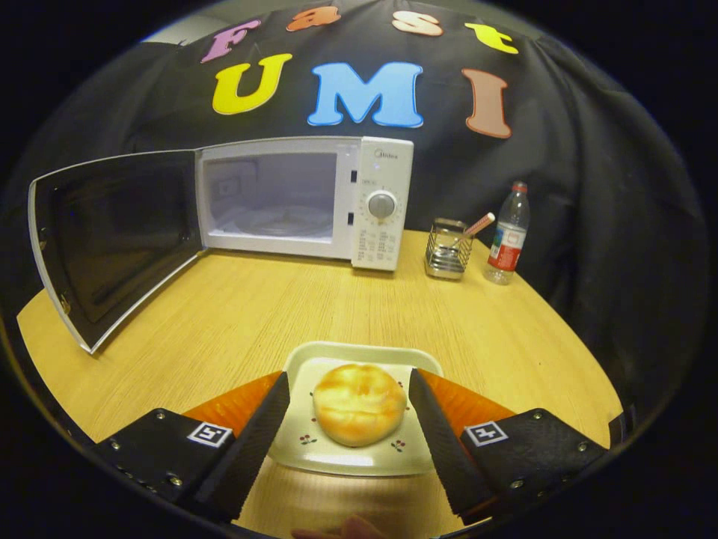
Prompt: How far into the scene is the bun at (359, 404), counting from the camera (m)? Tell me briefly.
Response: The distance from the camera to the bun at (359, 404) is 0.143 m.

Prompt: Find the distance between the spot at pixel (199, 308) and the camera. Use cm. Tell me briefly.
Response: Along the camera's viewing axis, the spot at pixel (199, 308) is 31.0 cm out.

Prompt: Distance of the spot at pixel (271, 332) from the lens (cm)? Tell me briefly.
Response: Looking through the camera, the spot at pixel (271, 332) is about 27.2 cm away.

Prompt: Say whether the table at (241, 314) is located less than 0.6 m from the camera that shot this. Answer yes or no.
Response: yes

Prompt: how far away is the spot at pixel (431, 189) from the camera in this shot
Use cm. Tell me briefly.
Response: In camera coordinates, the spot at pixel (431, 189) has a depth of 63.2 cm.

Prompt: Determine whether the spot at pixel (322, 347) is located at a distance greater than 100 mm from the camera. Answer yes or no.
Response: yes

